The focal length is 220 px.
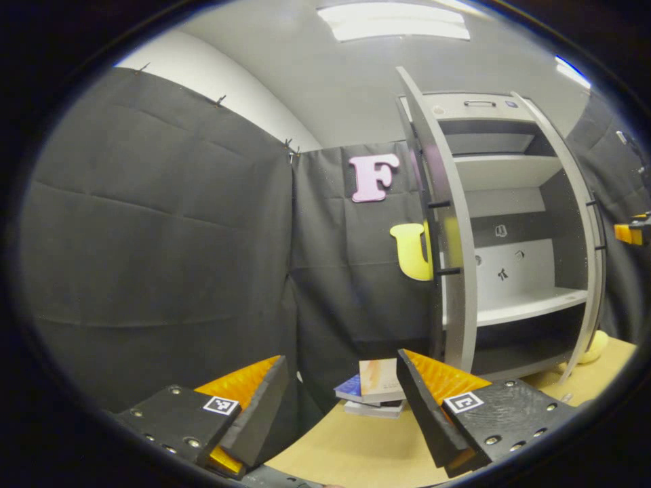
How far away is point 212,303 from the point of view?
0.675m

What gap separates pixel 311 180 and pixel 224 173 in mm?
548

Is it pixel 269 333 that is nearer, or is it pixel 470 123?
pixel 470 123

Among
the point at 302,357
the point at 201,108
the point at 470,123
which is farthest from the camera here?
the point at 302,357

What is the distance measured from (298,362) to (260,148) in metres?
1.352

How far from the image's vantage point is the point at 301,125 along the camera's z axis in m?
2.315

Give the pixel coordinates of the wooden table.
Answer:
(362,447)

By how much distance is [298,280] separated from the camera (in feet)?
3.552

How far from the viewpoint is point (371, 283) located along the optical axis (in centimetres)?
98.8

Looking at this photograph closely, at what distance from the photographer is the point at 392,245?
3.308 ft

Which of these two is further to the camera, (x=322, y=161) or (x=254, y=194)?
(x=322, y=161)

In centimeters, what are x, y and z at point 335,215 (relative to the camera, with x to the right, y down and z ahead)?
(5.2, -17.2, 115.3)

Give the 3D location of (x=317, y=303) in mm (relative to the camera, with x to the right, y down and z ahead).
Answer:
(-40, 337, 1037)

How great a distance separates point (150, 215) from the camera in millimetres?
528

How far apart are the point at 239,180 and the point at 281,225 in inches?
13.64

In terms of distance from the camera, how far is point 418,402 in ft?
0.248

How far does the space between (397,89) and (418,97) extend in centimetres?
221.7

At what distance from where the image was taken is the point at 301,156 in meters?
1.323

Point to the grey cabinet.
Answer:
(511,308)
